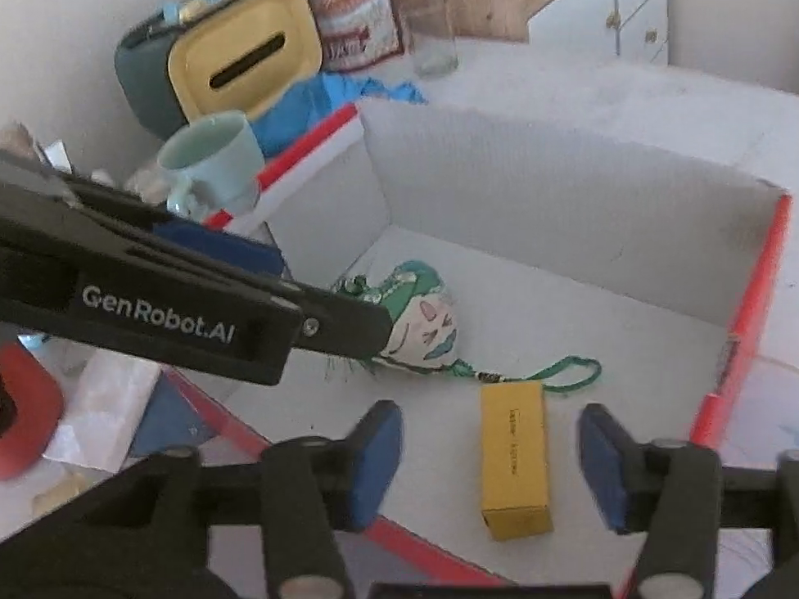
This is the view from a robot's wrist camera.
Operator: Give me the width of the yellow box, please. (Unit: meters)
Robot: 0.030 meters
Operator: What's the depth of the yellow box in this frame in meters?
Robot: 0.258 meters
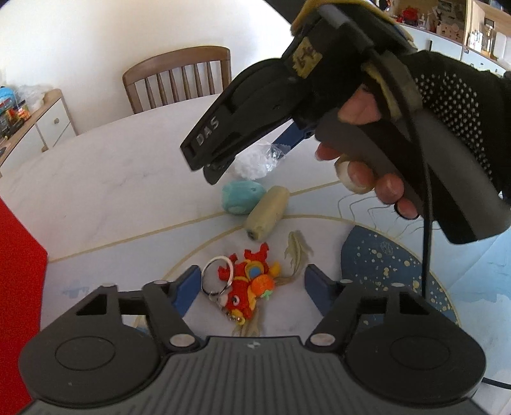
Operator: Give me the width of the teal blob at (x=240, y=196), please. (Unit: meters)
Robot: 0.033 meters
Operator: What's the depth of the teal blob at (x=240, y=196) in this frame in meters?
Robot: 0.195 meters
